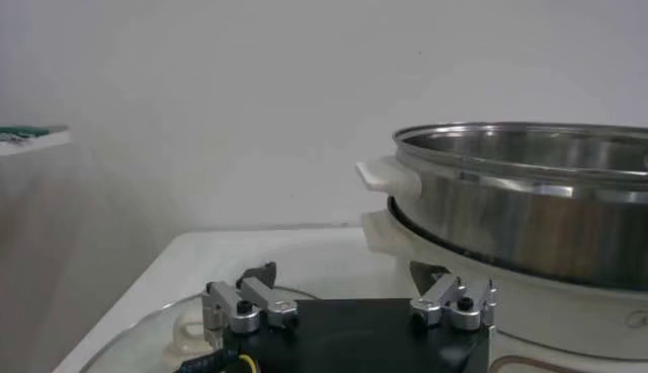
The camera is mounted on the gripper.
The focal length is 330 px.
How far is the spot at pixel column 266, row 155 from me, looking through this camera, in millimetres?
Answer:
626 millimetres.
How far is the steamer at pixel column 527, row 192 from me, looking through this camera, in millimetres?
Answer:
205 millimetres.
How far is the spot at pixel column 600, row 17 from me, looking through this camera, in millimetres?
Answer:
567 millimetres.
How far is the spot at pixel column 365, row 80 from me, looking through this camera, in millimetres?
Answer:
587 millimetres.
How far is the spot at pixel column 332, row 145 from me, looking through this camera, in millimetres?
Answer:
622 millimetres.
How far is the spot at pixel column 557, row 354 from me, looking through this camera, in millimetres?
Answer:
225 millimetres.
